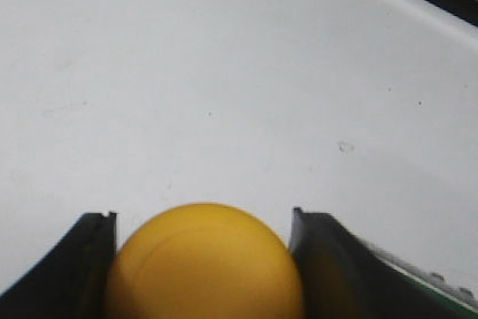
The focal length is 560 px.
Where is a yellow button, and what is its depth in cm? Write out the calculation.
Location: (205, 304)
Edge pixels: (105, 312), (302, 312)
Apparent size = 302 - 105 = 197 px
Physical size ≈ 3.7 cm
Depth = focal length · physical size / apparent size = 560 · 3.7 / 197 = 10.5 cm
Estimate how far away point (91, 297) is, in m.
0.096
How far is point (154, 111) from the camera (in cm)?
32.1
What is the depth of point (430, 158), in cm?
32.8
